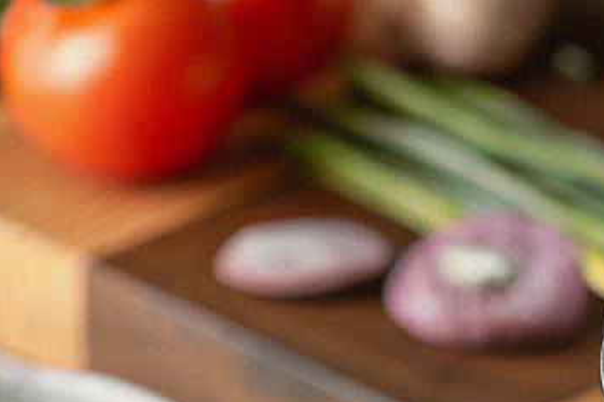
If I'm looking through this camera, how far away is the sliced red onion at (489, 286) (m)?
Somewhere near 0.941 m.
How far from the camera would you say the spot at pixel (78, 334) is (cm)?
Approximately 98.8 cm.
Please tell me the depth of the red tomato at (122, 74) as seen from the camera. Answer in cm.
The depth is 98.7 cm.
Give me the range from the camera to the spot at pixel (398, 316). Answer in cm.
The spot at pixel (398, 316) sits about 95.3 cm away.
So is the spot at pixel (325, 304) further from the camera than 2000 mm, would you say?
No.
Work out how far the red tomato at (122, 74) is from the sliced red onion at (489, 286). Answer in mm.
~127 mm
